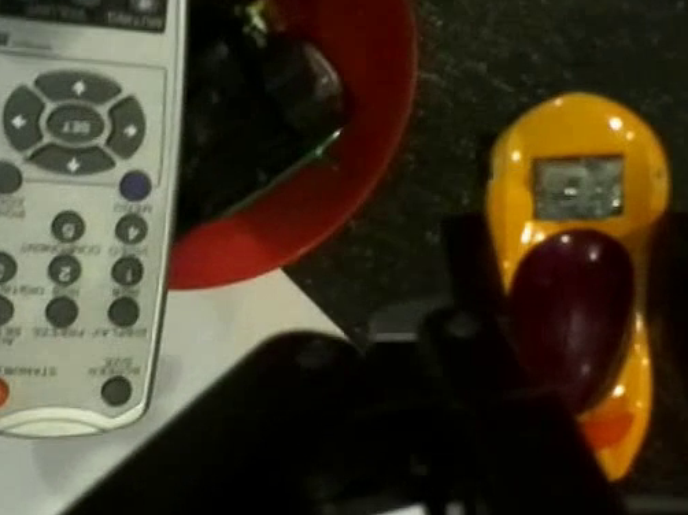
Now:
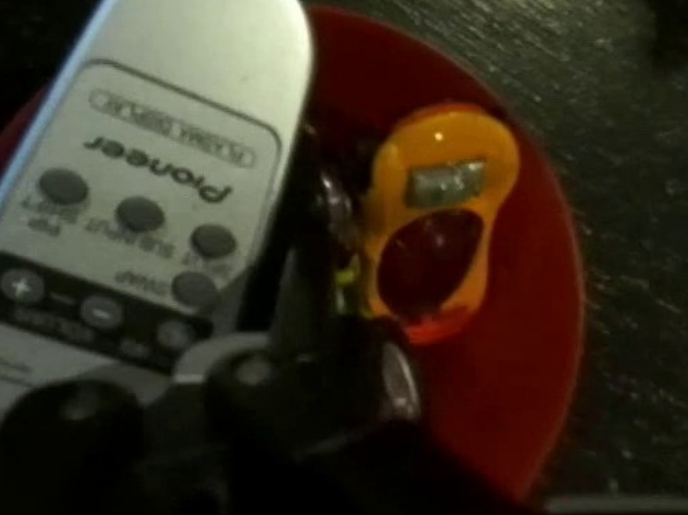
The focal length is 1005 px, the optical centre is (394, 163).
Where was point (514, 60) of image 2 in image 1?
out of view
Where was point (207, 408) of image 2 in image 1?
on the gripper
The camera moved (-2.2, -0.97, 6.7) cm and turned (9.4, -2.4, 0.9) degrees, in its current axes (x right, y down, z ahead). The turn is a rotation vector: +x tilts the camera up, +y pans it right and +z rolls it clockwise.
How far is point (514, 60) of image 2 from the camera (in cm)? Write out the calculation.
Same point in image 1: out of view, so can't triangulate
Depth by eye ≈ 24.9 cm
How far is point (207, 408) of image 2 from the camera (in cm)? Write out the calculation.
Same point in image 1: it moves with the camera, so can't triangulate
Depth by eye ≈ 11.6 cm
